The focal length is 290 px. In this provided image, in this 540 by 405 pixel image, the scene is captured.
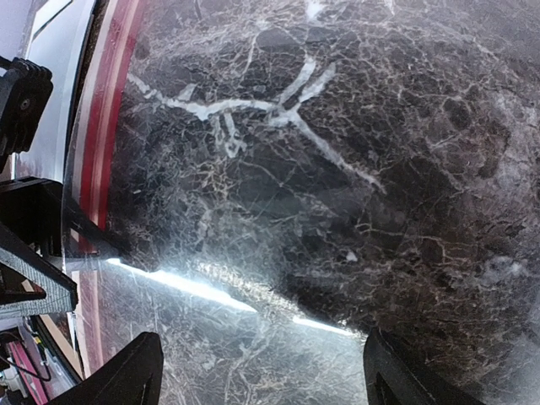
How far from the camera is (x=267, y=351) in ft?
0.401

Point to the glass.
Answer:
[261, 346]

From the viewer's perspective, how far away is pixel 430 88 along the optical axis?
0.080 m

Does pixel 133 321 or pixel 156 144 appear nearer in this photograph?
pixel 156 144

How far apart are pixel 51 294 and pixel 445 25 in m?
0.198

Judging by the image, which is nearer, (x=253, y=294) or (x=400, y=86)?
(x=400, y=86)

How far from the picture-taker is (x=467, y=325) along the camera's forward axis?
0.077 meters

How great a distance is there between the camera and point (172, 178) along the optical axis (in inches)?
5.72

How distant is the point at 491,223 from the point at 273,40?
0.108 metres

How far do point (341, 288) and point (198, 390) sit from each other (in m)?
0.120

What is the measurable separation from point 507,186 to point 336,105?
6.6cm

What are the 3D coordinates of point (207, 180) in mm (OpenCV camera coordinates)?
(-26, -11, 133)

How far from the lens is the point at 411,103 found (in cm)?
8.4

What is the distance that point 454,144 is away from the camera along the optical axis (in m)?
0.078

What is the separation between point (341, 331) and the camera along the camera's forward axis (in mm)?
103

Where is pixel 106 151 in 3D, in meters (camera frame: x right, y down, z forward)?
(-0.106, -0.035, 0.176)

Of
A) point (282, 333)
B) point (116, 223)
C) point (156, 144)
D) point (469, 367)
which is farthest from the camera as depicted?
point (116, 223)

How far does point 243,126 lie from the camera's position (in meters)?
0.120
